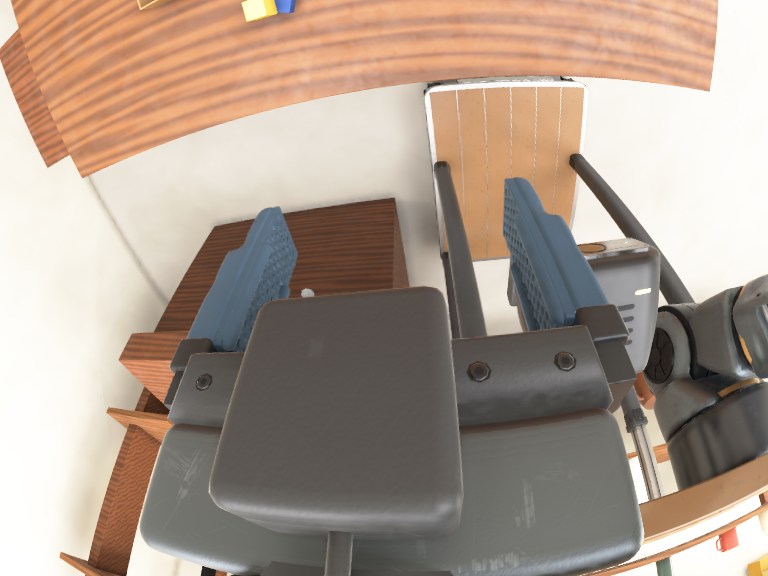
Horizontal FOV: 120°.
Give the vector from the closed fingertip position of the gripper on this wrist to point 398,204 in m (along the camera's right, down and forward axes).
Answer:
(0.057, -0.321, 1.361)

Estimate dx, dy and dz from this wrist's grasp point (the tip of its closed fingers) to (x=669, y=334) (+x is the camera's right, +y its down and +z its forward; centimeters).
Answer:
(31.8, 8.3, 16.9)

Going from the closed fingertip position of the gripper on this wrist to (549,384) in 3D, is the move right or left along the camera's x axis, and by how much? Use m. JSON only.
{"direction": "right", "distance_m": 0.027}

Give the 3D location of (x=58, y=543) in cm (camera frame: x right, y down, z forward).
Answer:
(-142.4, 111.8, 85.9)

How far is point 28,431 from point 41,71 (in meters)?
1.379

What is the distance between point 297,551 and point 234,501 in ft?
0.067

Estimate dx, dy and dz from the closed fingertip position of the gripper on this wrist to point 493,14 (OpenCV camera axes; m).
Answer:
(0.157, -0.371, 0.262)

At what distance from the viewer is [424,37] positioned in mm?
453

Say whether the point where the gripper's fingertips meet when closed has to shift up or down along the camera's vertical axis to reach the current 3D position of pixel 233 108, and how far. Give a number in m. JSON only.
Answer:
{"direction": "up", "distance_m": 0.273}

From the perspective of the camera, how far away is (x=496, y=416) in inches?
2.39

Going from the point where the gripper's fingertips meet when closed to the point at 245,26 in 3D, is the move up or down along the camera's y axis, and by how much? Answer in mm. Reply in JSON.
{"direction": "up", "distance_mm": 371}

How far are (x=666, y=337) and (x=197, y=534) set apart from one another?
0.447 metres

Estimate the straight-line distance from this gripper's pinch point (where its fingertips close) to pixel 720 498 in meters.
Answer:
0.328

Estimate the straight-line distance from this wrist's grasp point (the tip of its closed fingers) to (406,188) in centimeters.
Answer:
136.2

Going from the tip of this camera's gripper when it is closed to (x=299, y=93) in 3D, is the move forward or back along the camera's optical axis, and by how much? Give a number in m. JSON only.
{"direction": "forward", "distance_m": 0.364}

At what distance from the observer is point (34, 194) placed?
3.463ft

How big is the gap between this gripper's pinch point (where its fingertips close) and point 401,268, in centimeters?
131.3

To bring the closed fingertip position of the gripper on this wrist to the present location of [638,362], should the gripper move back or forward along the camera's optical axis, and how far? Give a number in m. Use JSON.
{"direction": "forward", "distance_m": 0.039}

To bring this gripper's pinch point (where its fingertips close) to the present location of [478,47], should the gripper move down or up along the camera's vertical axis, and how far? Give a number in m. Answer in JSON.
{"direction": "up", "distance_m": 0.331}

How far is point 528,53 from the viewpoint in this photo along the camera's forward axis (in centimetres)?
45.4
